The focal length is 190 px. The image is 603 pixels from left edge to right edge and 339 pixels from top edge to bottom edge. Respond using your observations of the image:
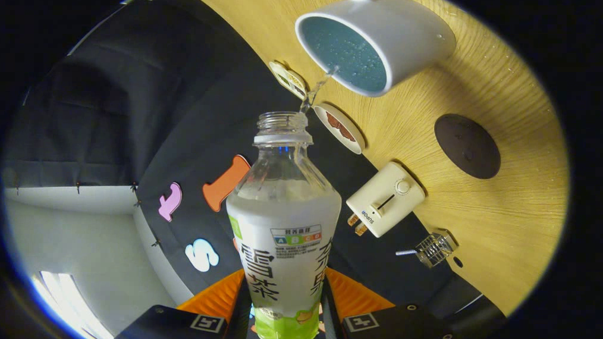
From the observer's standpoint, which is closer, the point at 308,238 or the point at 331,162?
the point at 308,238

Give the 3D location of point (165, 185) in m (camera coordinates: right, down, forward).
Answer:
(-0.868, 0.098, 1.030)

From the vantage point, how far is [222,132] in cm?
89.6

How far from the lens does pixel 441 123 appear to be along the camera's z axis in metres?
0.190

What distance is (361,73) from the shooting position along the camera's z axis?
13.0 cm

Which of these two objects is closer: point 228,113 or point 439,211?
point 439,211

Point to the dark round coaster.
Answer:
(466, 145)

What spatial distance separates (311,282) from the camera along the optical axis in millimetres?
87

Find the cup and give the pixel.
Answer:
[376, 41]

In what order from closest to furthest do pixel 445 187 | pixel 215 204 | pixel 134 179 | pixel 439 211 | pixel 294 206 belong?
pixel 294 206 → pixel 445 187 → pixel 439 211 → pixel 215 204 → pixel 134 179

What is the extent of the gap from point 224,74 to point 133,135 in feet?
2.819

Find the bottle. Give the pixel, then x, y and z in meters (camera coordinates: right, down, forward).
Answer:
(285,235), at (-0.006, 0.031, 0.075)

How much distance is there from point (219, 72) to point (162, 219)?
1.174 m

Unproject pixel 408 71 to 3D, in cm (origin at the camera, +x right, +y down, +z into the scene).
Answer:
(6.3, -6.8, 8.7)

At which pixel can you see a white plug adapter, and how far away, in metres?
(385, 200), 0.396 metres

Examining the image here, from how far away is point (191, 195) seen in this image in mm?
923

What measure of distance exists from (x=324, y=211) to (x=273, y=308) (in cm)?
7.8

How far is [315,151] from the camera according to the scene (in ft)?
2.424

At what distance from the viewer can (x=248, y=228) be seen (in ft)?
0.253

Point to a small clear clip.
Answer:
(435,248)

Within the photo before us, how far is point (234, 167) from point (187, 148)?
1.314 feet

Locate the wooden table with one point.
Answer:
(495, 216)

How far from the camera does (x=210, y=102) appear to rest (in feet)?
3.171
